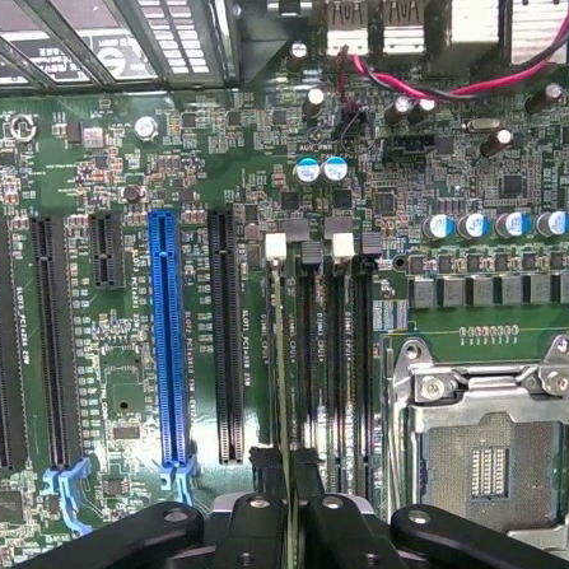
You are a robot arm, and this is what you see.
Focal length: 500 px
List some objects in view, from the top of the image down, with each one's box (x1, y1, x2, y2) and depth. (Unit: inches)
1. cylindrical capacitor: [524, 83, 564, 115]; 6.5 in
2. cylindrical capacitor: [303, 87, 325, 120]; 6.5 in
3. cylindrical capacitor: [480, 129, 514, 158]; 6.5 in
4. black memory slot: [209, 211, 243, 463]; 7.1 in
5. cylindrical capacitor: [457, 213, 489, 239]; 6.8 in
6. cylindrical capacitor: [495, 213, 528, 238]; 6.8 in
7. cylindrical capacitor: [421, 214, 454, 241]; 6.8 in
8. black memory slot: [31, 216, 81, 467]; 7.0 in

